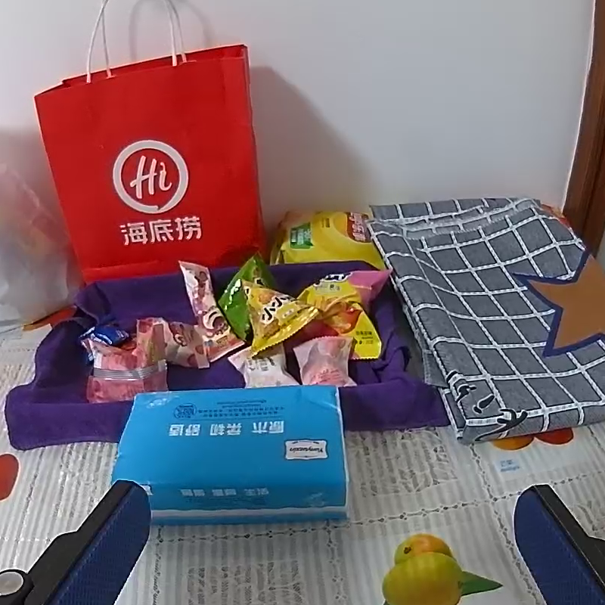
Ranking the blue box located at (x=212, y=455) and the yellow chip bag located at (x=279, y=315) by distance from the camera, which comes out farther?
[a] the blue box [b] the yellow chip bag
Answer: [b] the yellow chip bag
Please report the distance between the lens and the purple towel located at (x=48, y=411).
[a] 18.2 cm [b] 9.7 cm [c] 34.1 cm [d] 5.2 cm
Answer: [c] 34.1 cm
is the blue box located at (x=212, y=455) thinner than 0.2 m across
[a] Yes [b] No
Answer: [a] Yes
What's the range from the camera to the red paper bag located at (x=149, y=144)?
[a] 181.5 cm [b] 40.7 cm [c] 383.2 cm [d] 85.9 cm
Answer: [b] 40.7 cm
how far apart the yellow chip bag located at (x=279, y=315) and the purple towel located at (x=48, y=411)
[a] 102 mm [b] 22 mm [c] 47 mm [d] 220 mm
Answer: [d] 220 mm
